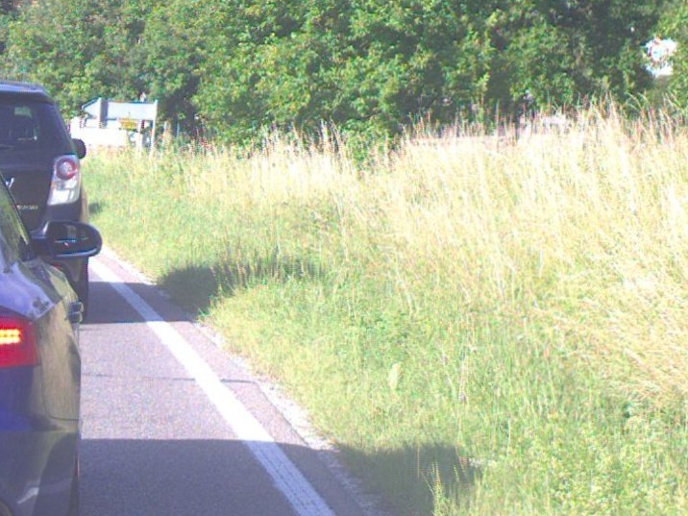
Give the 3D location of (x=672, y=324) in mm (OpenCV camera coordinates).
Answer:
(1603, 321, 16317)

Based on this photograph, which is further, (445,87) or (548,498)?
(445,87)

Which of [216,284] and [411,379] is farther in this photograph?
[216,284]

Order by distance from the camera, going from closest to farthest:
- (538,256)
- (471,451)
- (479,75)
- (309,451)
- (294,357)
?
(471,451)
(309,451)
(294,357)
(538,256)
(479,75)

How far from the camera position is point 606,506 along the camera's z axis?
10427 millimetres

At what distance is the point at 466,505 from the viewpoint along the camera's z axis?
10923 millimetres

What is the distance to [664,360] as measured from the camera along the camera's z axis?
1599 cm

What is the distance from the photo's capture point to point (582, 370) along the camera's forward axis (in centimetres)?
1652

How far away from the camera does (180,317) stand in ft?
72.3

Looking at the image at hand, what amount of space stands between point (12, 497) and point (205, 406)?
23.7ft

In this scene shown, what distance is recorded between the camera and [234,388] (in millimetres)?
16901

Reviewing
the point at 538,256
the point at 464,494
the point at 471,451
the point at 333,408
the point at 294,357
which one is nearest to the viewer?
the point at 464,494

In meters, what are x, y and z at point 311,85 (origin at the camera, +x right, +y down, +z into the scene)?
(-0.46, -2.44, 46.94)

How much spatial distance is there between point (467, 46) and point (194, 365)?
29.9 metres

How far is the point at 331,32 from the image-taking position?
47.2m

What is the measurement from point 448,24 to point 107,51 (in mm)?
32374

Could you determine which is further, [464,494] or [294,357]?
[294,357]

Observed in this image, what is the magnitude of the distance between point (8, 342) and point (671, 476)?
284 centimetres

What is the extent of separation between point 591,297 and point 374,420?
527cm

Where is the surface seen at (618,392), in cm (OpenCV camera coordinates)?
(131, 64, 1596)

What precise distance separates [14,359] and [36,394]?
0.38ft

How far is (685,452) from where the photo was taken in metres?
11.5

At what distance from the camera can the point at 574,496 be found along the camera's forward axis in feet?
36.9
